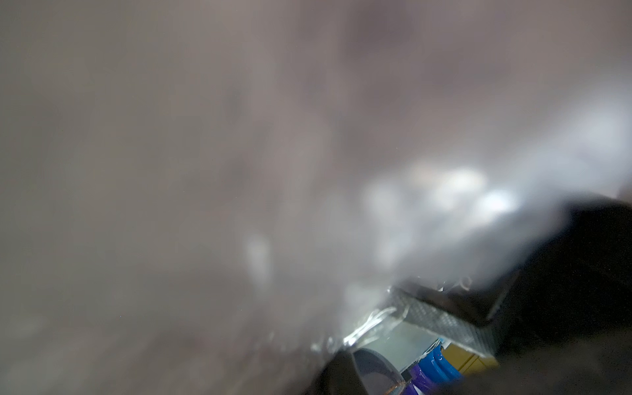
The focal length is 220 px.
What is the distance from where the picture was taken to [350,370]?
0.197 ft
